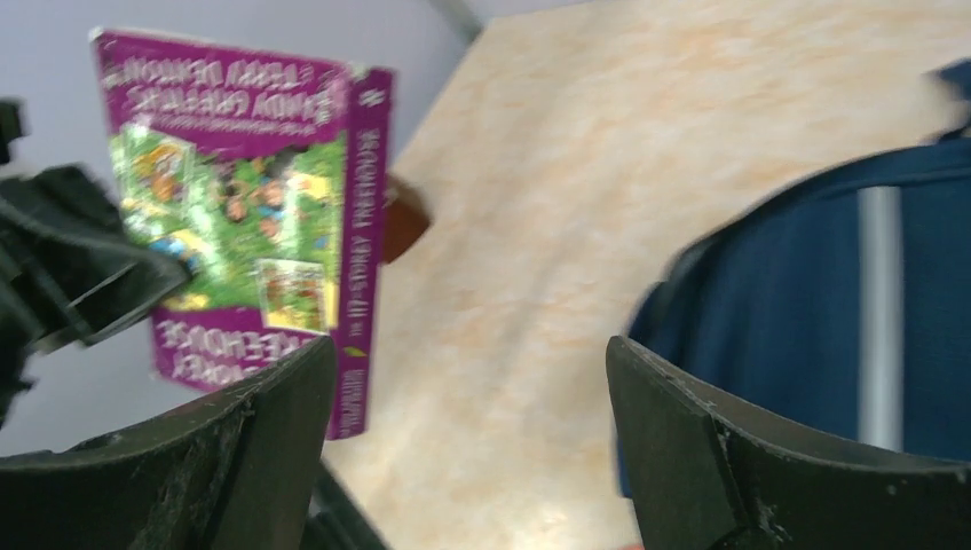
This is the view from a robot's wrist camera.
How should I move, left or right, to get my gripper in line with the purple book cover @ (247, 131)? left
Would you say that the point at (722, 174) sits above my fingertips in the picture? yes
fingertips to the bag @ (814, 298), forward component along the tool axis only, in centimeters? ~6.9 cm
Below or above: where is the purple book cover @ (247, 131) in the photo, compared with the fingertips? above
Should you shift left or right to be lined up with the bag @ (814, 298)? right
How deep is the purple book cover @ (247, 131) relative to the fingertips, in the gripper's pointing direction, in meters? ~0.120 m
